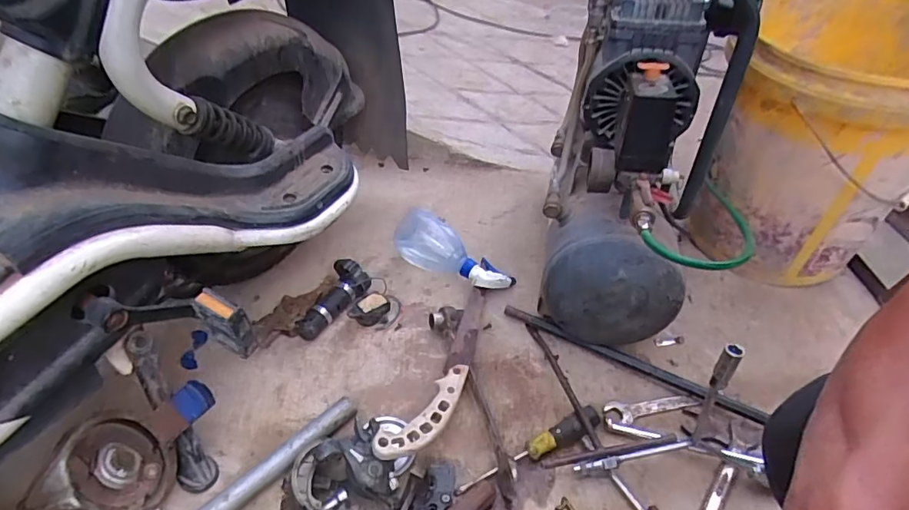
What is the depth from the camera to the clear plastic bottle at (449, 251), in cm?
85.0
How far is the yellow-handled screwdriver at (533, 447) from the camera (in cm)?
61.1
